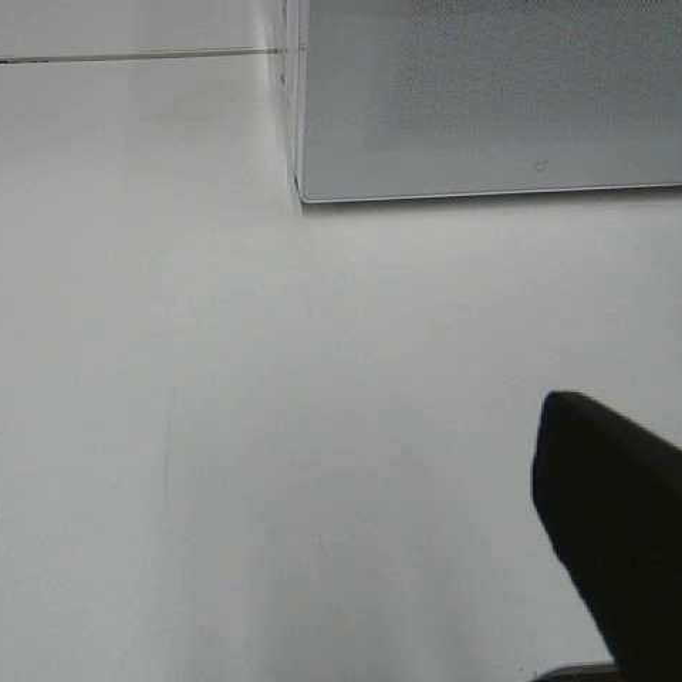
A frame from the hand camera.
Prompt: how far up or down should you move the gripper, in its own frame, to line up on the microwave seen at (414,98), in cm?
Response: 4 cm up

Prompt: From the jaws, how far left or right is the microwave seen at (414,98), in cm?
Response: 11 cm right

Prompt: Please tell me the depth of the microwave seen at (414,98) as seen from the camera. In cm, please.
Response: 47 cm

